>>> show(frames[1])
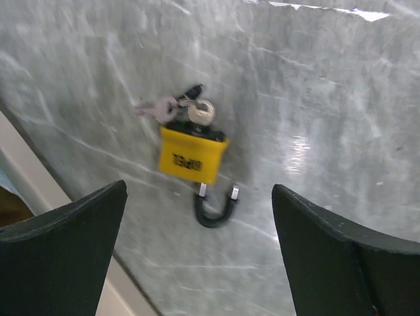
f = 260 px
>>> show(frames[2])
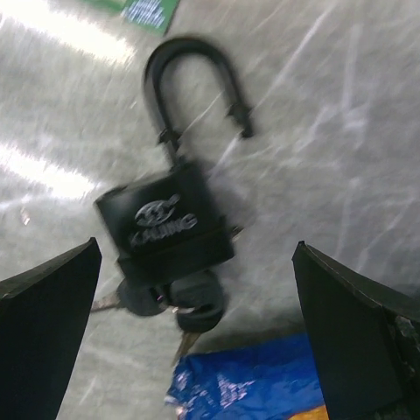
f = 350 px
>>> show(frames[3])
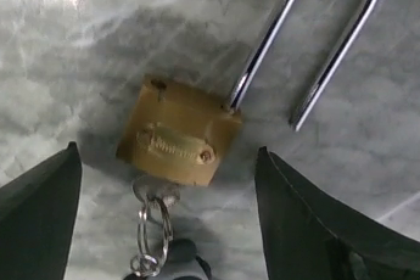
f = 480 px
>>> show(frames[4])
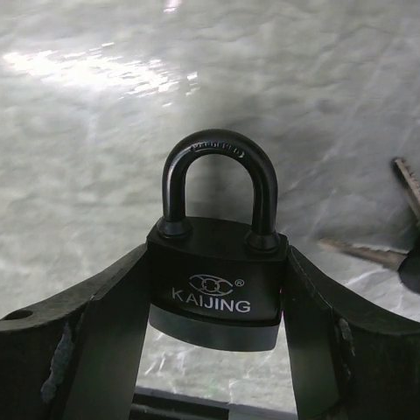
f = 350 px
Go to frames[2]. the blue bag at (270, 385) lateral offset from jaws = right 3.7 centimetres
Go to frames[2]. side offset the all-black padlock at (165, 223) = left 1.3 centimetres
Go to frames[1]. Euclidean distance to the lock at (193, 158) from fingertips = 3.9 centimetres
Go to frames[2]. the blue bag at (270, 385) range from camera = 16.8 centimetres
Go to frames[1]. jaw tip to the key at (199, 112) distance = 6.3 centimetres
